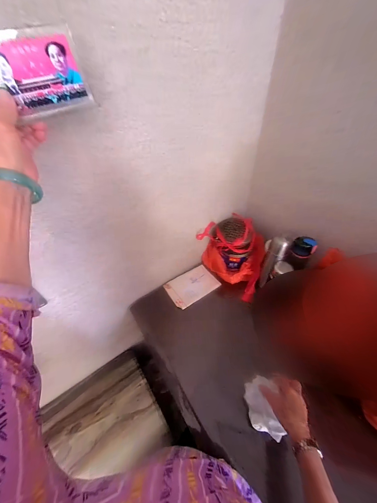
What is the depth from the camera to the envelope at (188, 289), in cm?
75.8
